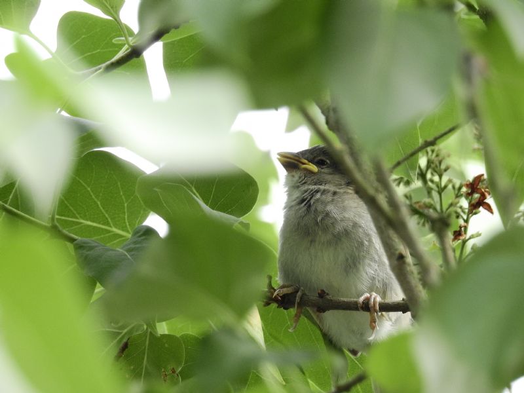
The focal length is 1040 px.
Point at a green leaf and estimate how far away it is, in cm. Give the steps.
Location: (194, 275)
Endpoints: (105, 300), (273, 253)
Size in pixels = √((273 - 105)² + (300 - 253)²) = 174 px
Physical size ≈ 7.0 cm
Distance = focal length · physical size / size in pixels = 1040 · 7.0 / 174 = 41.8 cm
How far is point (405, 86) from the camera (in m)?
0.40
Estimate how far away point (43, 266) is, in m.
0.38
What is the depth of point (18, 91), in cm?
40.1
